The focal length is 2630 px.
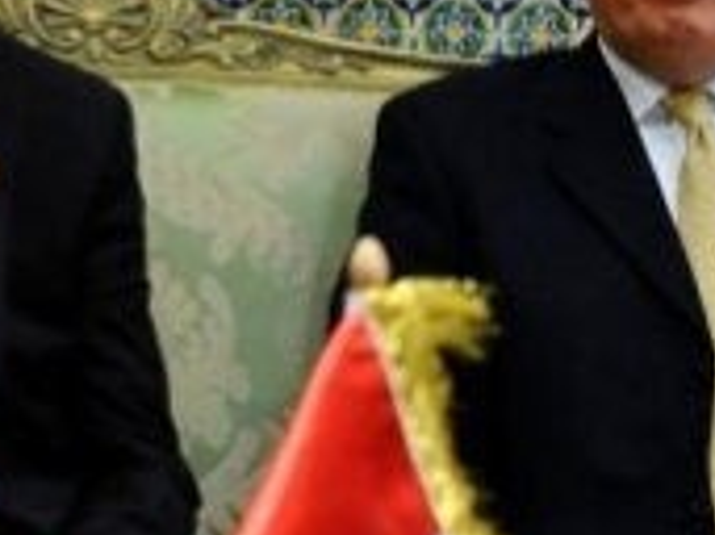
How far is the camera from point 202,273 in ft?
9.34

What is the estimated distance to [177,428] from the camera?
2766 mm

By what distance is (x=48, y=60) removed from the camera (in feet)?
8.60

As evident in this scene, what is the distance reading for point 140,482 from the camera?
2.47 m

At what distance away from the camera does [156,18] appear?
3045 millimetres

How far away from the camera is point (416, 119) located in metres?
2.80

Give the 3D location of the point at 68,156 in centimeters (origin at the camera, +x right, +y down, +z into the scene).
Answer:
(-27, -11, 255)

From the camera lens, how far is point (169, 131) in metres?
2.90

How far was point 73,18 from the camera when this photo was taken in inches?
119

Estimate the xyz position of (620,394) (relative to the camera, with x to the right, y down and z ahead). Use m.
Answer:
(0.26, 0.13, 2.63)

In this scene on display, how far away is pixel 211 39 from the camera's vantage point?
3.06m

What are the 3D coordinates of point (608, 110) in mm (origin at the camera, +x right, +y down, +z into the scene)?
(266, -167, 2782)
